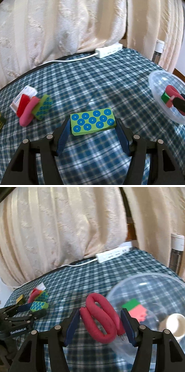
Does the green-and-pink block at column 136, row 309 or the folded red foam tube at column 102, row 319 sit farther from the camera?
the green-and-pink block

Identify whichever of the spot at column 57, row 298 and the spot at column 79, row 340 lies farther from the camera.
the spot at column 57, row 298

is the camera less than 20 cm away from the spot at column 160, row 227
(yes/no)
no

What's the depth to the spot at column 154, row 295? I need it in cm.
17.8 cm

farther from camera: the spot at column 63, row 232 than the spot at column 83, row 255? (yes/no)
no

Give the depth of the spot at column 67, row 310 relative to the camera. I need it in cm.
23.6 cm

